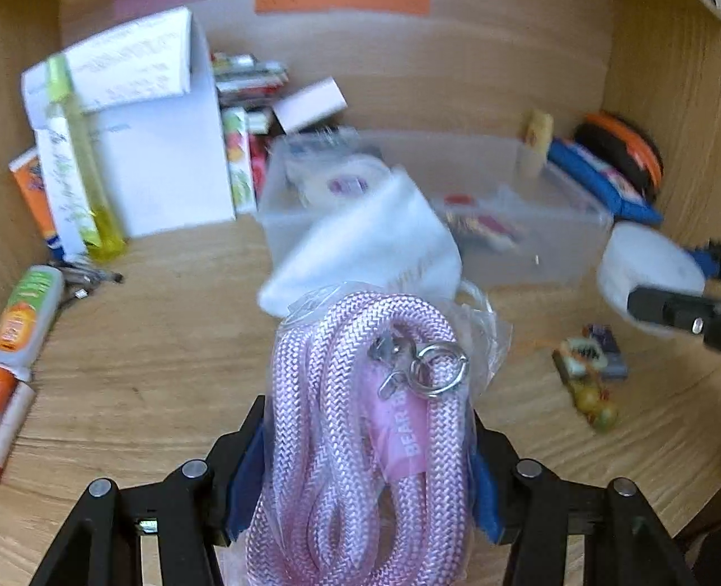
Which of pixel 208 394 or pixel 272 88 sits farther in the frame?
pixel 272 88

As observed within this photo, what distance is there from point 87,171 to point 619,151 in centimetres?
60.6

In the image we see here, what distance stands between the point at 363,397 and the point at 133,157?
315mm

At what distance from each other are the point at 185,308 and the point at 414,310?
191mm

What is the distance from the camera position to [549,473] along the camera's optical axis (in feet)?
0.219

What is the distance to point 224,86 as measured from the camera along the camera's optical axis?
9.97 inches

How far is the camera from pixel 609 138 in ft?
1.136

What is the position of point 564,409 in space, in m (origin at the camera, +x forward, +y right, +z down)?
(0.177, 0.127, 0.070)

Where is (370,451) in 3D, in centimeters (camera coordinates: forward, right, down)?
(9.8, 0.3, 4.8)

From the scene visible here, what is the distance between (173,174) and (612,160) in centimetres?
52.9

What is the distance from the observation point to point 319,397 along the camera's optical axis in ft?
0.343

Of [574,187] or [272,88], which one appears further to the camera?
[272,88]

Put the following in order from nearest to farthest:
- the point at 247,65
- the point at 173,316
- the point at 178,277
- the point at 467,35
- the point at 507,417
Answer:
the point at 507,417
the point at 173,316
the point at 178,277
the point at 247,65
the point at 467,35

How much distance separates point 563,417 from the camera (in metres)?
0.173

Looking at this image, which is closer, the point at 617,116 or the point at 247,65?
the point at 247,65

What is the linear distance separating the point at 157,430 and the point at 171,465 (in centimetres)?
2.5

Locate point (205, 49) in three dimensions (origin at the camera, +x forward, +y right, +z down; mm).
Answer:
(204, -123, -197)

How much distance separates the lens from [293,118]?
0.321m

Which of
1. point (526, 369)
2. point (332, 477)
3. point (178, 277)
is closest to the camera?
point (332, 477)

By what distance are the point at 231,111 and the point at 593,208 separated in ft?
1.067

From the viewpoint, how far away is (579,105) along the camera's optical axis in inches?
16.14

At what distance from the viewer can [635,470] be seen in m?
0.139

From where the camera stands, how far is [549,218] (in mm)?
206
